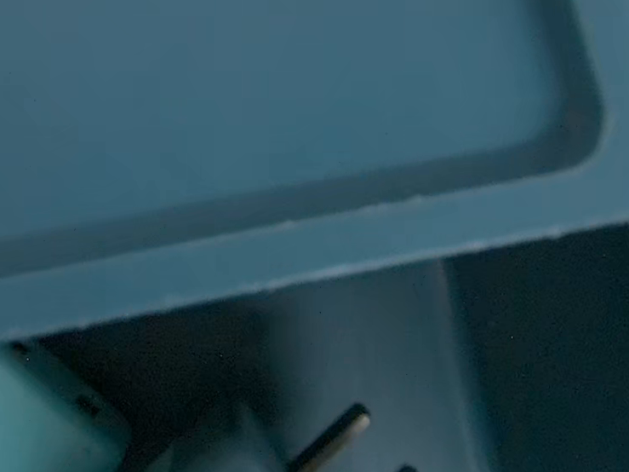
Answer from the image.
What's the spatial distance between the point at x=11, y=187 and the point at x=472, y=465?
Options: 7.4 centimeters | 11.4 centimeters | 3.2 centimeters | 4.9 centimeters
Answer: 11.4 centimeters
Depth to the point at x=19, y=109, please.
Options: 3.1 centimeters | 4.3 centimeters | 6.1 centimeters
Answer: 6.1 centimeters
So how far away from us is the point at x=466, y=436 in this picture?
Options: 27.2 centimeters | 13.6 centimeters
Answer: 13.6 centimeters
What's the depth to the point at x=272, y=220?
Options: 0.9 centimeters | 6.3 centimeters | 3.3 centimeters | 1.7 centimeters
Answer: 6.3 centimeters
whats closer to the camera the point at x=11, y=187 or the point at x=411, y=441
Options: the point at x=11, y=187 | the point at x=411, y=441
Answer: the point at x=11, y=187
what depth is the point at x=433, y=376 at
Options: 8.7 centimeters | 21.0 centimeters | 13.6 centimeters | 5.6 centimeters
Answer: 13.6 centimeters
